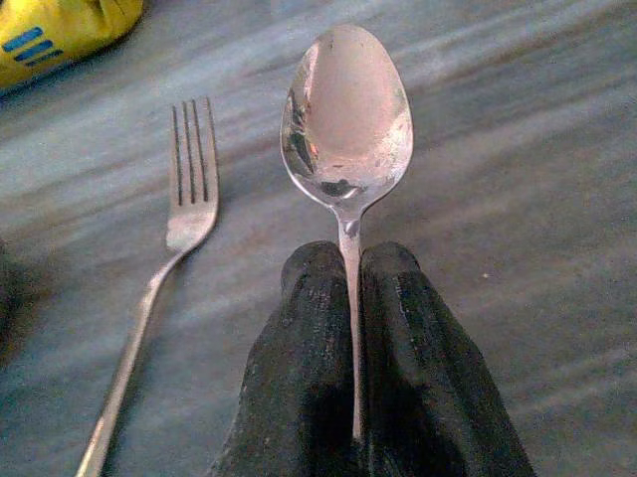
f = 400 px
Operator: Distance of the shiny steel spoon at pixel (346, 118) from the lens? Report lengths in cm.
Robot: about 12.2 cm
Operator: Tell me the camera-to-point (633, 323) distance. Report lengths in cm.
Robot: about 8.7 cm
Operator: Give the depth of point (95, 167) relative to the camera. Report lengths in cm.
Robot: about 21.2 cm
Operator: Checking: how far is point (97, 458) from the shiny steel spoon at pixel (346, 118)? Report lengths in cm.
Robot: about 11.9 cm
